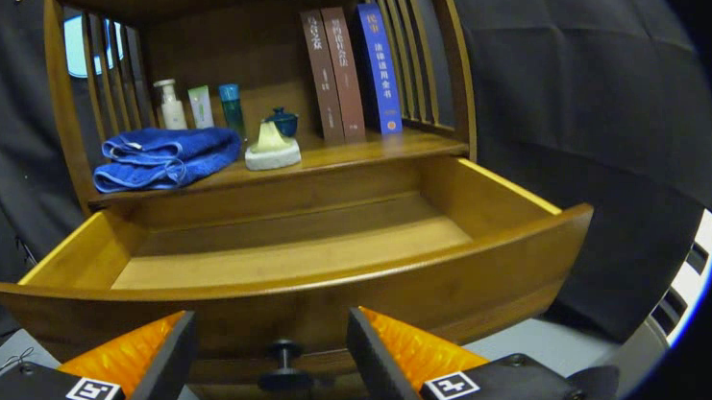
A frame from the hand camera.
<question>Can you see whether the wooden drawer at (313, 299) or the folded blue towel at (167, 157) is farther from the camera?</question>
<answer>The folded blue towel</answer>
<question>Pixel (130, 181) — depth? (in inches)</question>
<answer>12.9 in</answer>
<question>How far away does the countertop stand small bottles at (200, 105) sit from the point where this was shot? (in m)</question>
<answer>0.535 m</answer>
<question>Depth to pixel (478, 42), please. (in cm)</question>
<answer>82.8 cm</answer>
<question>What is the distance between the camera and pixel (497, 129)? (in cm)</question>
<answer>89.7 cm</answer>
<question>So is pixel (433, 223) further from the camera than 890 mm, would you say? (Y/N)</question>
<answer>N</answer>
